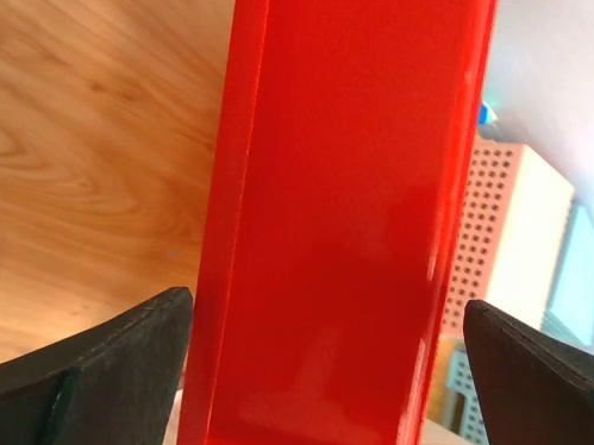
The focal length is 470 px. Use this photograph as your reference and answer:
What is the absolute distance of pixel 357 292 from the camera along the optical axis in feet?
0.440

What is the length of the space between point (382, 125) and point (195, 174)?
29.0cm

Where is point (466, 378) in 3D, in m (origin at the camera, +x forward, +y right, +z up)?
(0.684, 0.259, -0.240)

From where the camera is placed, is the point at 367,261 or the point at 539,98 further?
the point at 539,98

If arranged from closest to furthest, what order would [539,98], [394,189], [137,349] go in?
1. [137,349]
2. [394,189]
3. [539,98]

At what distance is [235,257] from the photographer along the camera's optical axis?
145 mm

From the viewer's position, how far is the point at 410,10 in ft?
0.431

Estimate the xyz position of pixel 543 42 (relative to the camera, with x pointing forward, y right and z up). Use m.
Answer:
(0.499, 0.270, 0.198)

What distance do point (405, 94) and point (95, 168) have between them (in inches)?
11.13

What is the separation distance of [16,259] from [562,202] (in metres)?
0.710

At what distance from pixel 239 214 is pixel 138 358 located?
53mm

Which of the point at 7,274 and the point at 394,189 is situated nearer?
the point at 394,189

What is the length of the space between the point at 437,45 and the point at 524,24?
0.444 m

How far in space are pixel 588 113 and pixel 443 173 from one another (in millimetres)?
563

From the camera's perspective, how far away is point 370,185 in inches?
5.28

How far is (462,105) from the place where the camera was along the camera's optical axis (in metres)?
0.128

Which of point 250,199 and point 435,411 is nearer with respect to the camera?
point 250,199

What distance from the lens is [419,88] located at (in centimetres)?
13.1

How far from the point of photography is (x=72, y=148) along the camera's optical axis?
13.41 inches

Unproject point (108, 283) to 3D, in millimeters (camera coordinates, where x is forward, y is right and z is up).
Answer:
(366, -145, -48)

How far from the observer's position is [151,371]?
11.8cm

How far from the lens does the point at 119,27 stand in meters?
0.352

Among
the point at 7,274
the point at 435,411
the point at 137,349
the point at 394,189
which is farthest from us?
the point at 435,411
